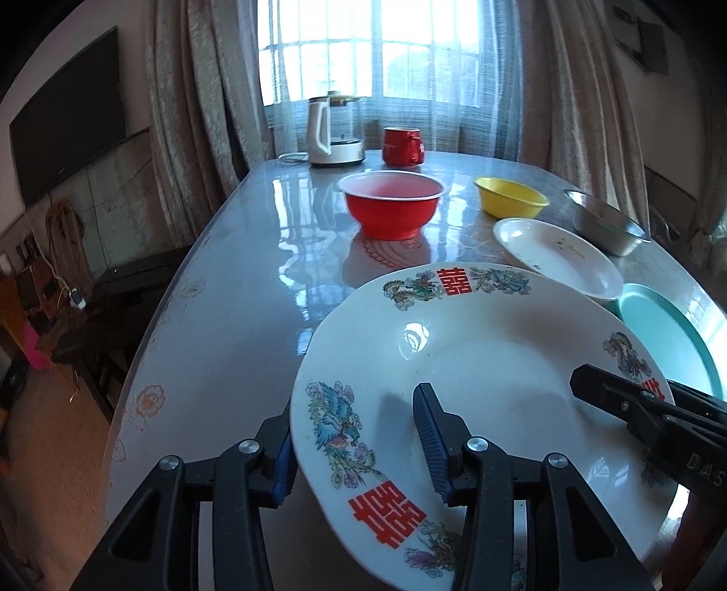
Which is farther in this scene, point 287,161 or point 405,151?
point 287,161

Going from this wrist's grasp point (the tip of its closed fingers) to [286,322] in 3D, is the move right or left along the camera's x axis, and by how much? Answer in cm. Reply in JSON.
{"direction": "left", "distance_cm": 5.2}

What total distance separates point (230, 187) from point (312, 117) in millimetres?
534

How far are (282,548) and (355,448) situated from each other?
63mm

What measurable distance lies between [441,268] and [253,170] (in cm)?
63.5

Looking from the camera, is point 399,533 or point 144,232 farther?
point 144,232

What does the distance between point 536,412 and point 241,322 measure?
0.646 feet

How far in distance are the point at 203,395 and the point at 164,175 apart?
1.124 m

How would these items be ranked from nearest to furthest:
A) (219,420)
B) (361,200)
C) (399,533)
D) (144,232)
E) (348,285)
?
(399,533) < (219,420) < (348,285) < (361,200) < (144,232)

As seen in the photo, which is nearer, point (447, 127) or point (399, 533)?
point (399, 533)

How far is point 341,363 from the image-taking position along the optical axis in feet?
0.374

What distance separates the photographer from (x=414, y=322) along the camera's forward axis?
0.492 ft

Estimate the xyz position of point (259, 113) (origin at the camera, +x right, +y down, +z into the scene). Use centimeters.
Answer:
(-36.0, -71.8, 74.5)

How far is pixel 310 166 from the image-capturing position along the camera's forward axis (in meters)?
0.560

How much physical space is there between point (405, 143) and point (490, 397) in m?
0.556

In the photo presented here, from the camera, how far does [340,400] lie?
0.101 metres

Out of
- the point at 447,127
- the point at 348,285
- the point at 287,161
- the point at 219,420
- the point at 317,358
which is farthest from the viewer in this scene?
the point at 447,127

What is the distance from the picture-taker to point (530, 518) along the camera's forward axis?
5.2 centimetres

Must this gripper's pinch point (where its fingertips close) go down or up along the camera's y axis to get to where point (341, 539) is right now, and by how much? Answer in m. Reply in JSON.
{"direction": "down", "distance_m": 0.021}

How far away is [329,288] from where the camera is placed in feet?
0.715

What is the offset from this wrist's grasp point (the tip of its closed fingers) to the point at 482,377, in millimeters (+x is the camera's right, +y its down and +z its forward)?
(65, -3, 4)

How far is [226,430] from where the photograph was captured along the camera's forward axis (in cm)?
12.8

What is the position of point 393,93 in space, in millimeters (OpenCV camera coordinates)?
(126, -858, 811)

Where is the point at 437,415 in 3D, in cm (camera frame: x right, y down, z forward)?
(2.6, 3.3, 8.8)

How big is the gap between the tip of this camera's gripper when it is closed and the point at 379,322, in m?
0.035

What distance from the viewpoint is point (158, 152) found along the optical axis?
0.718 m

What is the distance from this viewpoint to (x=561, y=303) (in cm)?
14.6
